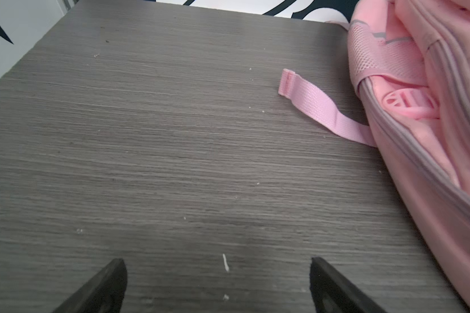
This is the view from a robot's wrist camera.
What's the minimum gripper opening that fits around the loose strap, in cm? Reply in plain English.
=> Width-wise, the loose strap comes in at 2.6 cm.
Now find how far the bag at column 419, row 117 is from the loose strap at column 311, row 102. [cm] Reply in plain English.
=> The straight-line distance between the loose strap and the bag is 8.4 cm.
